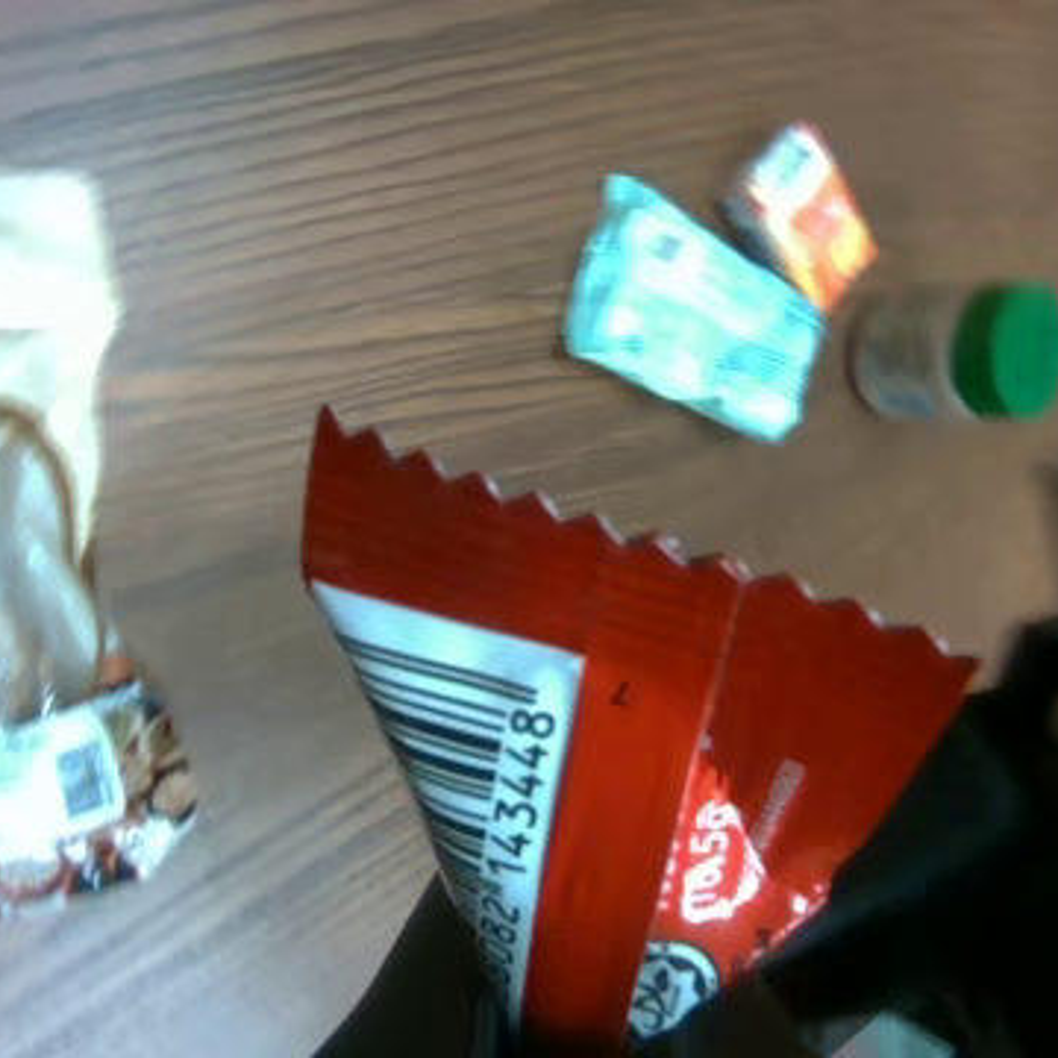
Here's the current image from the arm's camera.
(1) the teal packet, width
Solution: roughly 72 mm
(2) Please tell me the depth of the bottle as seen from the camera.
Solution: roughly 455 mm
